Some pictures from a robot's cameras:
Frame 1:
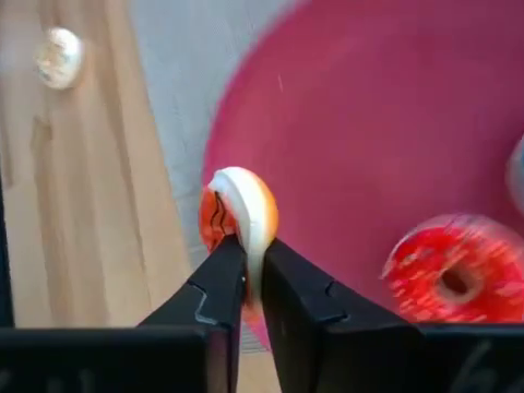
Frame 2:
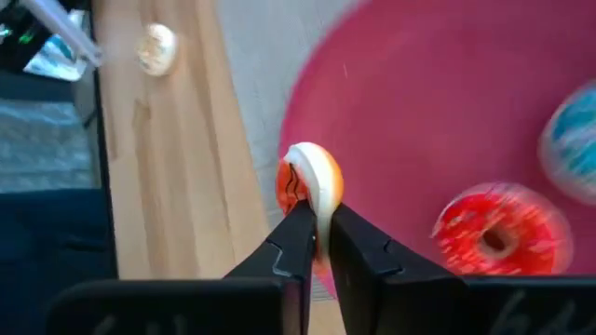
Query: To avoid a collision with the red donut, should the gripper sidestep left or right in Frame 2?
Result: left
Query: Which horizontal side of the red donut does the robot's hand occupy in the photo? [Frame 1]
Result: left
